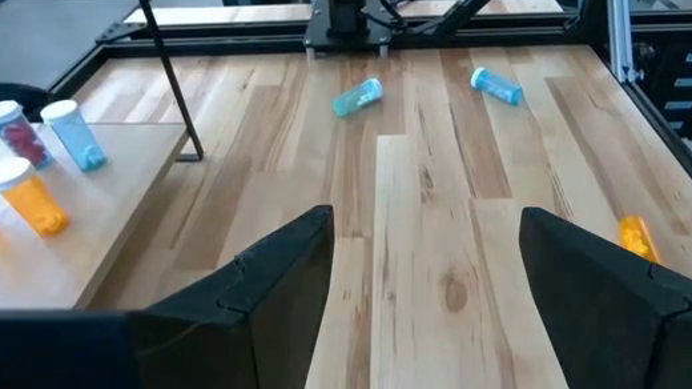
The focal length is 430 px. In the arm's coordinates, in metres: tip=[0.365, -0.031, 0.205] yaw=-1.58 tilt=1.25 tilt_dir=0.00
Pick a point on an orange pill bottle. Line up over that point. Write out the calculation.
Orange pill bottle: at (11, 176)
Where the gripper would land: below the image
Gap right in the image ≈ -0.289 m
Gap up in the image ≈ 0.151 m
Image right, in the arm's axes = (cos(yaw), sin(yaw)) = (cos(-1.58), sin(-1.58)) = (-0.009, -1.000)
Image up, in the arm's axes = (-sin(yaw), cos(yaw)) = (1.000, -0.009)
Move = gap right * image right + gap up * image up = -0.289 * (-0.009, -1.000) + 0.151 * (1.000, -0.009) = (0.154, 0.288) m
New position = tip + move = (0.365, -0.031) + (0.154, 0.288) = (0.519, 0.257) m
Length of the move = sqrt(0.154^2 + 0.288^2) = 0.327 m
Already lined up (within 0.02 m)? 0.327 >= 0.02, so no
